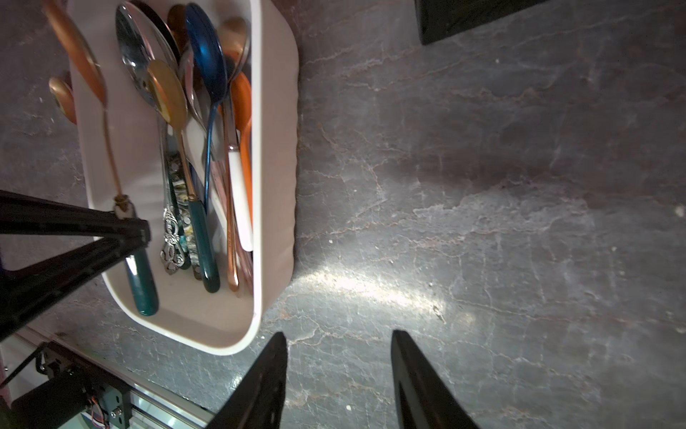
the 3d offset from hand to the spoon located at (170, 100) in hand frame
Answer in a sentence.
Answer: Getting the fingertips onto the spoon located at (170, 100) requires moving 13.3 cm left, 7.6 cm up and 14.0 cm forward.
